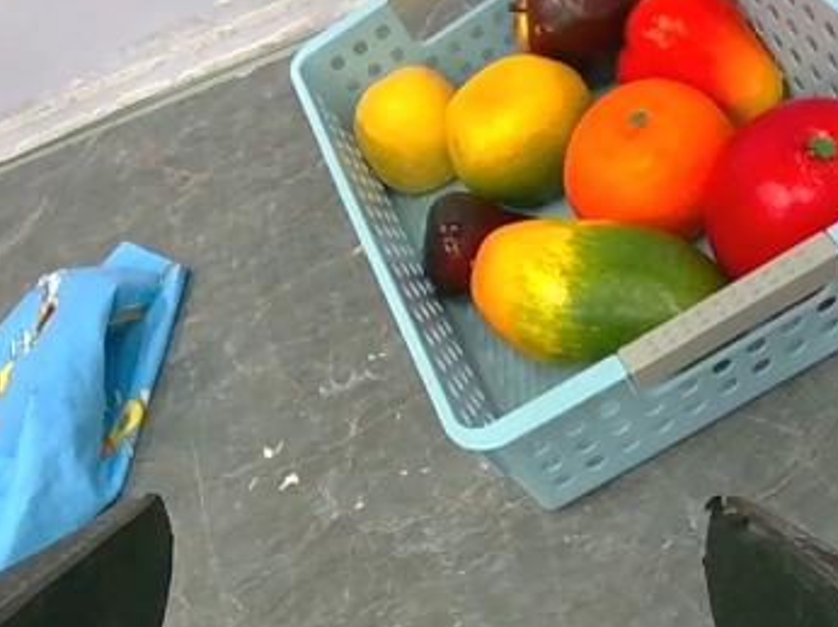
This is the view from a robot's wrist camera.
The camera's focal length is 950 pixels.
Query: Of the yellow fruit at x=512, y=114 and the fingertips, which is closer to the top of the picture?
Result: The yellow fruit at x=512, y=114
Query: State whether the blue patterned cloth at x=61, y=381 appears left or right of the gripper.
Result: Left
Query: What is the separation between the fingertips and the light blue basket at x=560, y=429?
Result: 19.5 centimeters
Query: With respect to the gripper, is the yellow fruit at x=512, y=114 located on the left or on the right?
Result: Right
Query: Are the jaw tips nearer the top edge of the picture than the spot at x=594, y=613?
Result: Yes
